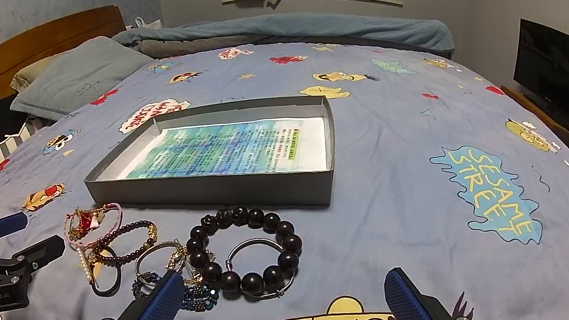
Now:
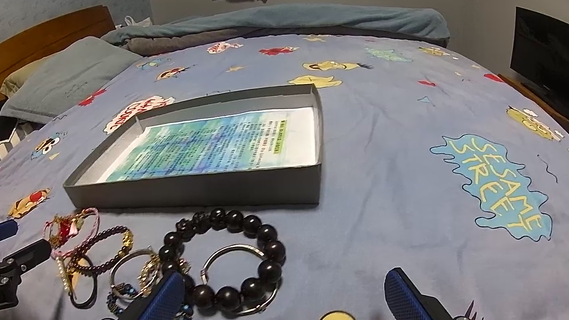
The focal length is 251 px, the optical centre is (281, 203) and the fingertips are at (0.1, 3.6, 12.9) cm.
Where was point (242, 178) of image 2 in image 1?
[261, 181]
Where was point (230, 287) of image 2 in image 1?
[254, 273]
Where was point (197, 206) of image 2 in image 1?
[219, 204]
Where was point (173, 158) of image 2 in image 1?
[193, 160]
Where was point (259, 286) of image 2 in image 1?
[279, 273]
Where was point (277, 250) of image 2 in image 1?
[295, 243]
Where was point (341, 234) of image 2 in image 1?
[348, 232]
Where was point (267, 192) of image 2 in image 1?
[283, 194]
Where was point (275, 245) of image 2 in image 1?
[293, 238]
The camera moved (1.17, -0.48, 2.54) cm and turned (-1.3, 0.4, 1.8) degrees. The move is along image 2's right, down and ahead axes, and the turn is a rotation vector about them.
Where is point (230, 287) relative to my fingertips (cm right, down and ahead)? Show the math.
In image 1: (254, 273)
Lens distortion: small
Corrected for the turn = (254, 273) rotated by (1.3, -0.4, -1.8) degrees = (255, 268)
Parallax in x = 255 - 230 = 25 px
Pixels from centre = 255 - 281 = -26 px
Depth = (focal length * move right - pixels from centre * move ahead) / parallax = (251 * 1.17 - (-26) * 2.54) / 25 = (293.67 - (-66.04)) / 25 = 359.71 / 25 = 14.4 cm
Right of the camera ≈ -3.1 cm
Down from the camera ≈ 5.1 cm
Offset = (right, down, depth) - fingertips = (-3.1, 5.1, 14.4) - (0.1, 3.6, 12.9) = (-3.2, 1.5, 1.5) cm
Between the fingers? maybe
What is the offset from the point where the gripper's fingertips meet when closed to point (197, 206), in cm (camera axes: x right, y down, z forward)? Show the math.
In image 1: (219, 204)
Lens distortion: too large to triangulate
Depth ≈ 20.5 cm
Right of the camera ≈ -7.2 cm
Down from the camera ≈ 0.3 cm
Offset = (right, down, depth) - fingertips = (-7.2, 0.3, 20.5) - (0.1, 3.6, 12.9) = (-7.3, -3.3, 7.6) cm
Between the fingers? no
